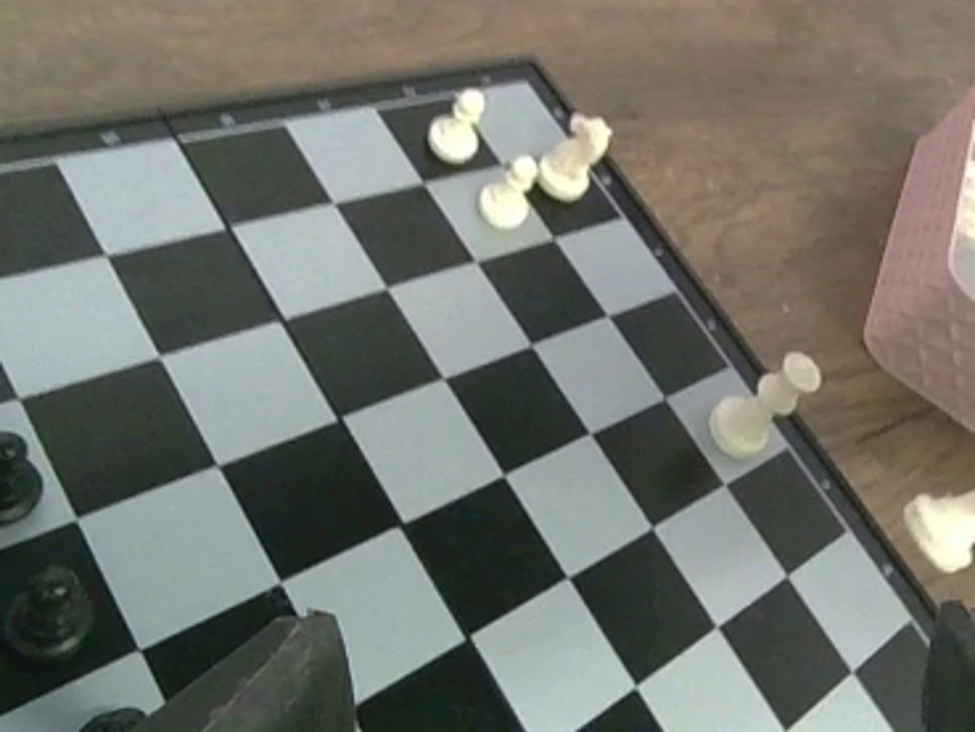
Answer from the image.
Is the separation between the white pawn at 743,418 and the tool tip below 4 inches?
A) No
B) Yes
-> A) No
Check: the board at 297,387 lies to the left of the end effector?
A) Yes
B) No
-> A) Yes
Range to the board?
A) 10 inches
B) 20 inches
-> A) 10 inches
